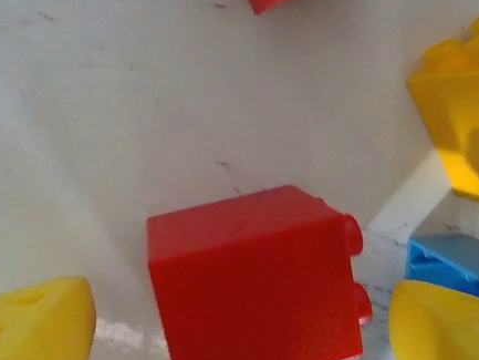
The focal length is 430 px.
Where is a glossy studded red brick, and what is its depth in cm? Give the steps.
Location: (262, 304)
Opposite edges: (161, 315), (351, 270)
Span in pixels = √((351 − 161)² + (315 − 270)²) = 195 px
True span ≈ 3.8 cm
Distance = focal length × true span ÷ span in pixels = 430 × 3.8 ÷ 195 = 8.4 cm
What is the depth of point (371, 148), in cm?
11.7
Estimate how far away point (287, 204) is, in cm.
9.8
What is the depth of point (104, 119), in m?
0.102
